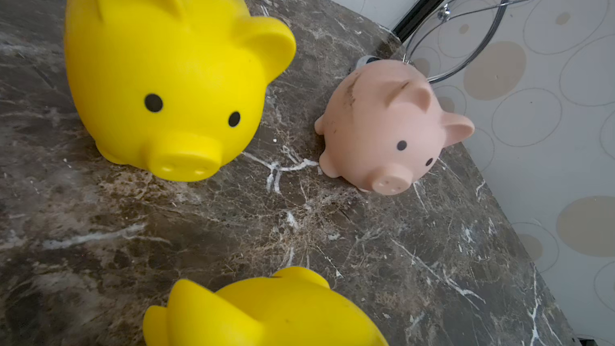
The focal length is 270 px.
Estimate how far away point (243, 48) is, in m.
0.123
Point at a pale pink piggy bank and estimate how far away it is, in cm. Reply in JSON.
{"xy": [386, 126], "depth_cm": 21.5}
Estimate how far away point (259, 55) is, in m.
0.128
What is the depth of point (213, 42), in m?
0.114
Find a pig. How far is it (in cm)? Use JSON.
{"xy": [173, 60], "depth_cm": 10.9}
